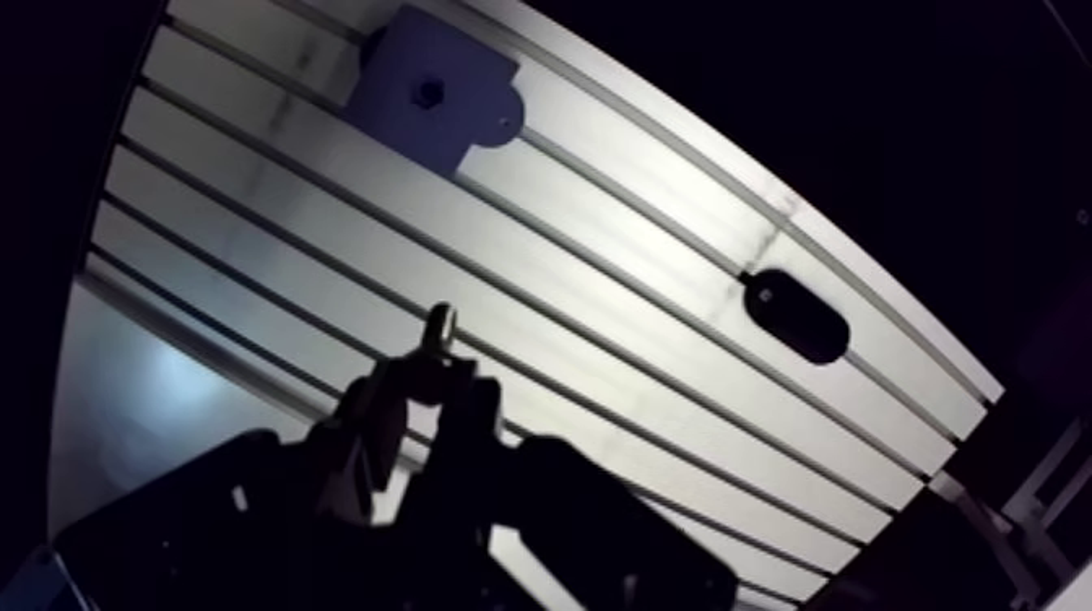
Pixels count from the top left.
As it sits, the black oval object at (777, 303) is 3.2 centimeters tall.
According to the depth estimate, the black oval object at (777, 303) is 43.3 centimeters from the camera.
